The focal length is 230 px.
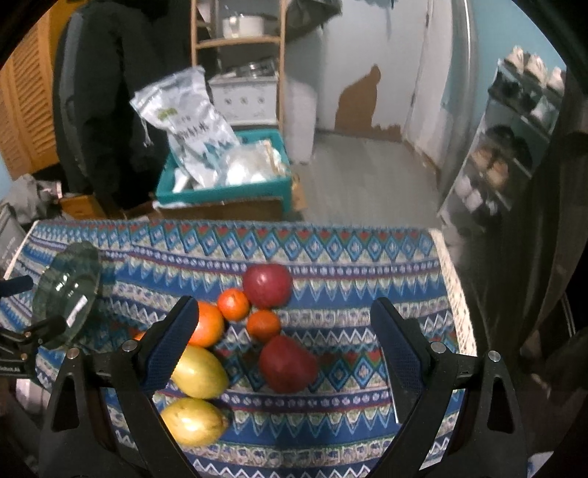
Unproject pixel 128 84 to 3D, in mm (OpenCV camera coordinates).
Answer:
(-433, -426, 408)

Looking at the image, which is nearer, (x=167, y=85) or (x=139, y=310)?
(x=139, y=310)

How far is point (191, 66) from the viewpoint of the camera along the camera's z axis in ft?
1.796

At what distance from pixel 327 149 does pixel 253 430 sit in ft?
4.696

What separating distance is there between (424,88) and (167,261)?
178.4 cm

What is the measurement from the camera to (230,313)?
0.944ft

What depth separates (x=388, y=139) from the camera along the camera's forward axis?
1.528 metres

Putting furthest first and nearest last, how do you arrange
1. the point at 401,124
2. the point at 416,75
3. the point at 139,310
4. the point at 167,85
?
the point at 401,124 → the point at 416,75 → the point at 167,85 → the point at 139,310

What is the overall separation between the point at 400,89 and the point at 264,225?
157.0cm

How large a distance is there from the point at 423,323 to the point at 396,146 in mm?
1580

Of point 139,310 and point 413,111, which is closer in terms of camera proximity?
point 139,310

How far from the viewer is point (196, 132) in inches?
21.32

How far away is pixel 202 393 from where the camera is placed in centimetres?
19.7

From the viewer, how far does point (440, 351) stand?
0.202 ft

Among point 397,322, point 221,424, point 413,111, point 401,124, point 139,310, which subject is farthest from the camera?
point 401,124

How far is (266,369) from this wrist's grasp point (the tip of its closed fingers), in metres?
0.146

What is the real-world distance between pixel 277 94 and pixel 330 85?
0.889 metres

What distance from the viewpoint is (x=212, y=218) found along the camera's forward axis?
0.580m

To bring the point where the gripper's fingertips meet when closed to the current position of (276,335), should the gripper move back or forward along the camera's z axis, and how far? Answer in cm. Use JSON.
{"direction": "forward", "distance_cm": 12.8}

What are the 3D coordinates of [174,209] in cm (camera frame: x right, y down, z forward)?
(-28.3, -7.4, 53.6)

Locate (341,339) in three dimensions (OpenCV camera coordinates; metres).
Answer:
(0.082, 0.145, 0.296)

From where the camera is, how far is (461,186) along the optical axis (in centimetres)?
77.4

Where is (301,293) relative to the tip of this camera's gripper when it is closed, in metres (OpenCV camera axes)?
(0.025, 0.049, 0.214)

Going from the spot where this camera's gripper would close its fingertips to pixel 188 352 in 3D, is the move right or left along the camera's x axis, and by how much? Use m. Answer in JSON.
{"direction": "left", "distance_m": 0.108}

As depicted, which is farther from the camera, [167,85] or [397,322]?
[167,85]

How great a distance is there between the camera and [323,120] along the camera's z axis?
4.772 ft

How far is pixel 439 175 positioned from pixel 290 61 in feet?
3.774
